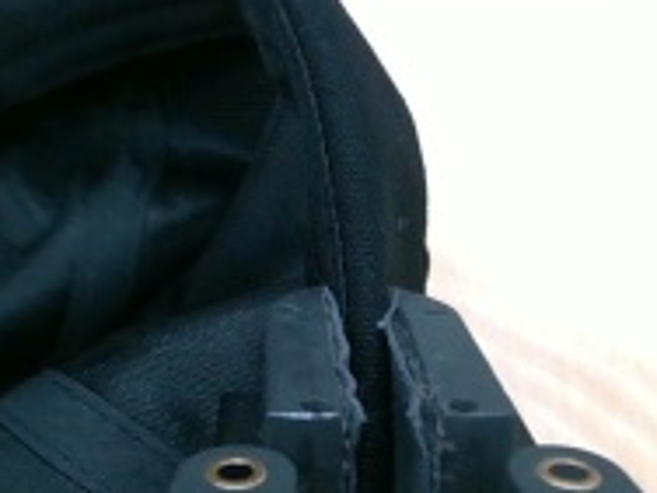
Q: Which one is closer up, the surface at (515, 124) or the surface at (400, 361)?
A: The surface at (400, 361) is closer.
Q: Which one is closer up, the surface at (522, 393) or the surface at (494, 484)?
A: The surface at (494, 484) is closer.
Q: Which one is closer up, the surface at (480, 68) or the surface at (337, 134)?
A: The surface at (337, 134) is closer.
